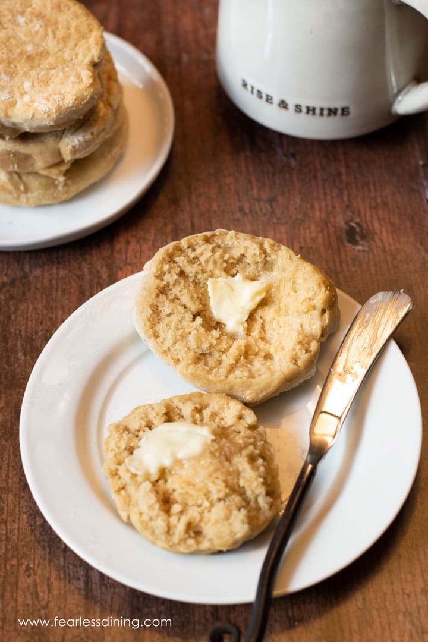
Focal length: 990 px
Camera-to-white ceramic plate located at (136,377) range? Tell me briefly.
About 44.9 cm from the camera.
Let me know the depth of the split english muffin located at (235,312). Tell me briefly.
I'd say 44.8 cm.
What depth would a depth sensor at the camera report for the pat of butter located at (167,446)? Tell me briefly.
Depth: 40.1 cm.
Need depth of pixel (371,197) from the camera. Tell me briefly.
Looks like 53.6 cm.
Give me the depth of pixel (378,334). Tell me briefly.
Approximately 44.4 cm.
How far would I have to move to get from the split english muffin located at (235,312) to the white ceramic plate located at (136,377) in a straight line? Tell me briefly.
I get 5.3 cm.
Let me know the depth of pixel (323,71). Tell me briefly.
49.2 cm from the camera.
